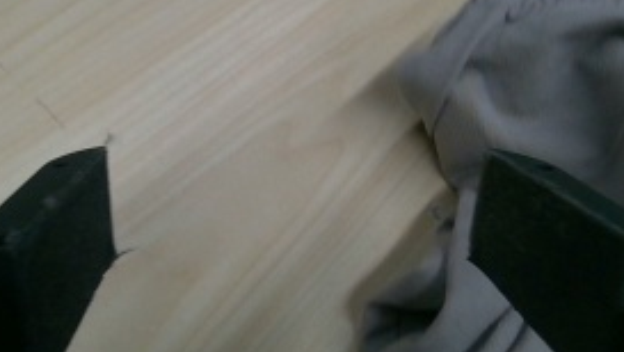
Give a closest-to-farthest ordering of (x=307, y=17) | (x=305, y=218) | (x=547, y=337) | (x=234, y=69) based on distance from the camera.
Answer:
(x=547, y=337) → (x=305, y=218) → (x=234, y=69) → (x=307, y=17)

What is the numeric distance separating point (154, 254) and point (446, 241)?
0.341 ft

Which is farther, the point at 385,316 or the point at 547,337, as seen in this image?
the point at 385,316

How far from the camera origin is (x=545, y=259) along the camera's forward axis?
86mm

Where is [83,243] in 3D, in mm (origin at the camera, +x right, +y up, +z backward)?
(-38, -11, -80)

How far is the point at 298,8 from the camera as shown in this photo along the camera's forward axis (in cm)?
23.6

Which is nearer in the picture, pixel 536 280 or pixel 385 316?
pixel 536 280

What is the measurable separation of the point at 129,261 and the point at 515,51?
165mm

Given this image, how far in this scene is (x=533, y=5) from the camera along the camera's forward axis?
202 mm

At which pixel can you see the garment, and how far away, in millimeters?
[588, 120], 194 millimeters

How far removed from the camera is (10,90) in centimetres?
19.0

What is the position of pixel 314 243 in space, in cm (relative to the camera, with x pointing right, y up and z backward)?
(0.0, -2.5, -18.9)

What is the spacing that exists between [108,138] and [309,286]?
0.097 m

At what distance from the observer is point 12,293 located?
61 mm

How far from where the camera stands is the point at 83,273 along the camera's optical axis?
8.1 cm

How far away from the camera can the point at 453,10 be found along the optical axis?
0.830 feet

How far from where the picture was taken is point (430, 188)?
0.684 feet

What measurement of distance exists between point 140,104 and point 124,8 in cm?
5.4
